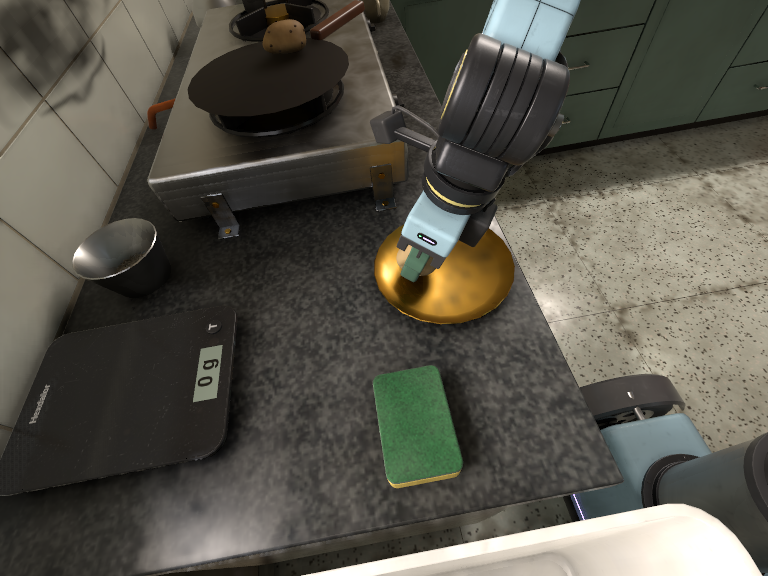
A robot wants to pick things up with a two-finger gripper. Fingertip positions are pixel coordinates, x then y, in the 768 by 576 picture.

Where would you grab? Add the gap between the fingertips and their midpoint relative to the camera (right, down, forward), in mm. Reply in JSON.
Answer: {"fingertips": [[370, 435], [460, 418]], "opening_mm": 86, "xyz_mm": [30, 130, 346]}

